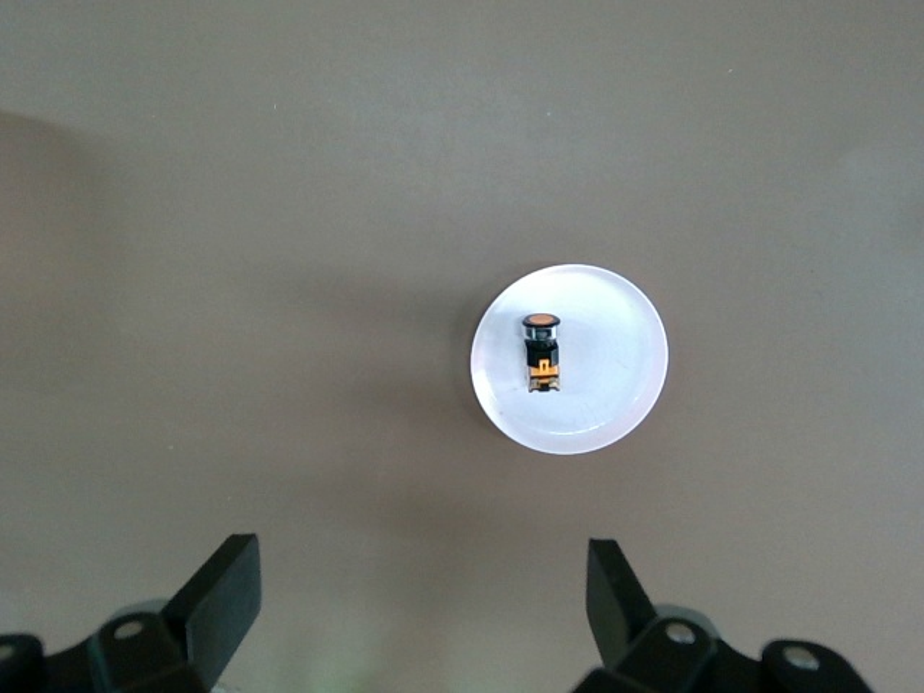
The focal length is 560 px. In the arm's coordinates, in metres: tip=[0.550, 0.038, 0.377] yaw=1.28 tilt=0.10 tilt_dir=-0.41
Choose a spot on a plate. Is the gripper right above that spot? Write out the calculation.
Plate: pixel (615, 340)
Going straight down, the gripper lands at: (454, 325)
Offset right in the image ≈ 0.152 m
Offset up in the image ≈ -0.014 m
Image right, in the arm's axes = (cos(yaw), sin(yaw)) = (cos(1.28), sin(1.28)) = (0.287, 0.958)
Image up, in the arm's axes = (-sin(yaw), cos(yaw)) = (-0.958, 0.287)
Move = offset right × image right + offset up × image up = 0.152 × (0.287, 0.958) + (-0.014) × (-0.958, 0.287) = (0.057, 0.142) m
Target = tip + move = (0.550, 0.038) + (0.057, 0.142) = (0.607, 0.180) m
Distance to move = √(0.057² + 0.142²) = 0.153 m
Lined up (within 0.02 m)? 0.153 ≥ 0.02, so no
